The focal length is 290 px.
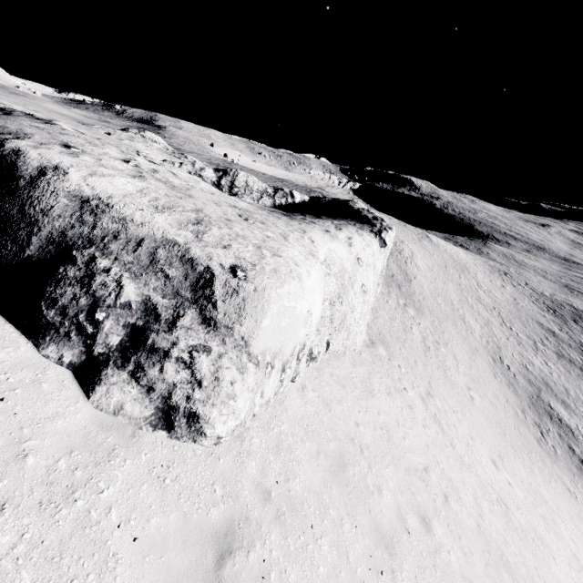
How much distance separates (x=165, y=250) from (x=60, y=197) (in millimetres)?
2533

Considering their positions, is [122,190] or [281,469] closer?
[281,469]

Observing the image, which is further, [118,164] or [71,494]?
[118,164]

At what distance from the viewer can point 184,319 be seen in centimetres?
636

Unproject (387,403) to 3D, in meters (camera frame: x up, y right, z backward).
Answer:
(-5.32, 4.58, -13.89)

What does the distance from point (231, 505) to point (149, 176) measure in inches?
358

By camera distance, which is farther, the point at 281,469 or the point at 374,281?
the point at 374,281

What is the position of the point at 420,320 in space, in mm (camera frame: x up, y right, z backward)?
(-3022, 13577, -30703)

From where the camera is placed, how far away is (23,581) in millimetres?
3205

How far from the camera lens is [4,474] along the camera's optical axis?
382cm

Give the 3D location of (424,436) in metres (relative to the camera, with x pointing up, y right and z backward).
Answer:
(-6.82, 6.27, -13.69)

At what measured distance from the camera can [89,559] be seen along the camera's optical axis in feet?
11.9

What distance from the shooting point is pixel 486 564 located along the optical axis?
8594 millimetres

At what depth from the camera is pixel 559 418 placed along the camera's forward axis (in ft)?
95.9

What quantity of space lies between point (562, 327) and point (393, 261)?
34.4m

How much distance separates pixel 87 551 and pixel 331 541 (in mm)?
4405

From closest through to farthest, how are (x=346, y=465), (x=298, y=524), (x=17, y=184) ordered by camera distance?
(x=298, y=524) < (x=17, y=184) < (x=346, y=465)

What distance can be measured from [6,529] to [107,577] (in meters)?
1.31

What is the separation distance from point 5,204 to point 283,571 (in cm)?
902

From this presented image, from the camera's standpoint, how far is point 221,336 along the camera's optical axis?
6.50m

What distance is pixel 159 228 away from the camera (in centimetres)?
691

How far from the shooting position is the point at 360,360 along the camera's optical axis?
16.3 metres

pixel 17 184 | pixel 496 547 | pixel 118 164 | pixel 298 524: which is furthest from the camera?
pixel 496 547
